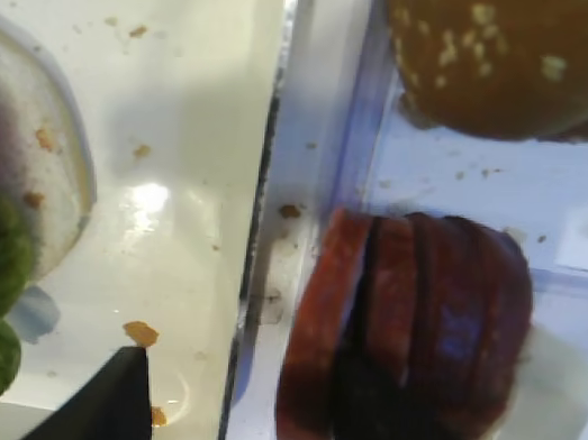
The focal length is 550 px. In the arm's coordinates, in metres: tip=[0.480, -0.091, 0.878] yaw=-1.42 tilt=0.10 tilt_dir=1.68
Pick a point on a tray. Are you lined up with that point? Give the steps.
Tray: at (208, 155)
Spot straight below the gripper: (253, 279)
Gap right in the image: about -0.017 m
Gap up in the image: about 0.031 m
Image right, in the arm's axes = (cos(yaw), sin(yaw)) = (cos(-1.42), sin(-1.42)) = (0.150, -0.989)
Image up, in the arm's axes = (-sin(yaw), cos(yaw)) = (0.989, 0.150)
Move = gap right * image right + gap up * image up = -0.017 * (0.150, -0.989) + 0.031 * (0.989, 0.150) = (0.028, 0.021) m
Goal = tip + move = (0.480, -0.091) + (0.028, 0.021) = (0.508, -0.070) m
Distance to move = sqrt(0.028^2 + 0.021^2) = 0.035 m
Lined up (within 0.02 m)? 0.035 >= 0.02, so no
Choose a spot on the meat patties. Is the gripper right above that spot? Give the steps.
Meat patties: at (421, 324)
Spot straight below the gripper: (253, 279)
Gap right in the image: about 0.039 m
Gap up in the image: about 0.006 m, ignoring height (the point only appears below the landing spot because of the viewpoint)
Image right, in the arm's axes = (cos(yaw), sin(yaw)) = (cos(-1.42), sin(-1.42)) = (0.150, -0.989)
Image up, in the arm's axes = (-sin(yaw), cos(yaw)) = (0.989, 0.150)
Move = gap right * image right + gap up * image up = 0.039 * (0.150, -0.989) + 0.006 * (0.989, 0.150) = (0.012, -0.038) m
Goal = tip + move = (0.480, -0.091) + (0.012, -0.038) = (0.492, -0.129) m
Distance to move = sqrt(0.012^2 + (-0.038)^2) = 0.040 m
Lined up (within 0.02 m)? 0.040 >= 0.02, so no
